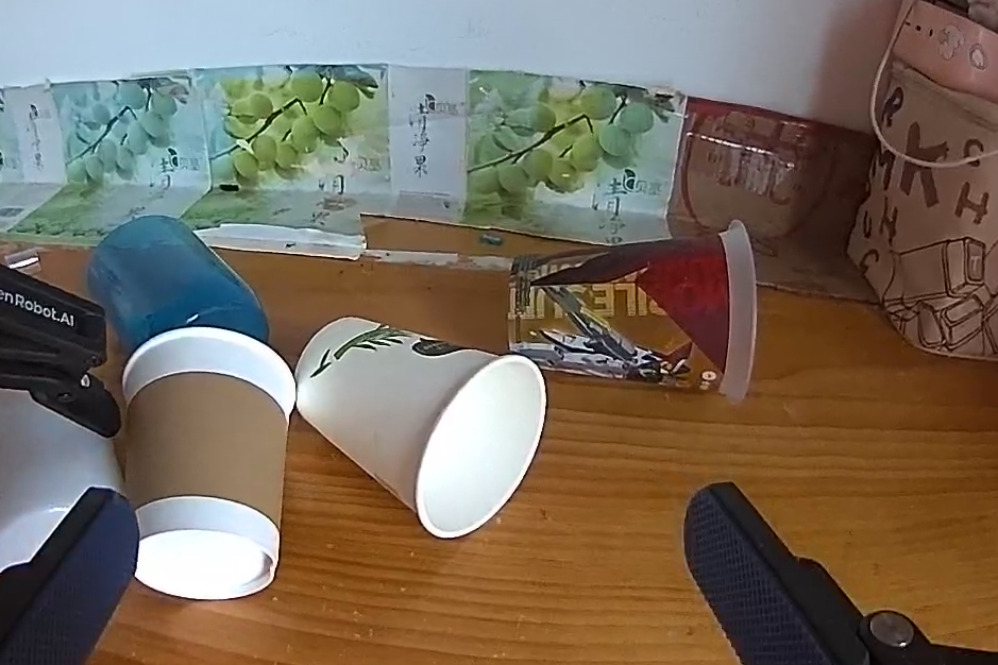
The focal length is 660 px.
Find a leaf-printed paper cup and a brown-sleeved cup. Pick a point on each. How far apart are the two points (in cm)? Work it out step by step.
Leaf-printed paper cup: at (442, 421), depth ~ 21.0 cm
Brown-sleeved cup: at (212, 396), depth ~ 22.9 cm
Offset in the image plane ~ 8.3 cm
Depth offset = 22.9 - 21.0 = 1.9 cm
Total distance = sqrt(offset in the image plane**2 + depth offset**2) = sqrt(8.3**2 + 1.9**2) = 8.5 cm
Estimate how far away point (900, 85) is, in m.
0.34
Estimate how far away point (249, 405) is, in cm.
23.6
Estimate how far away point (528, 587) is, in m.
0.22
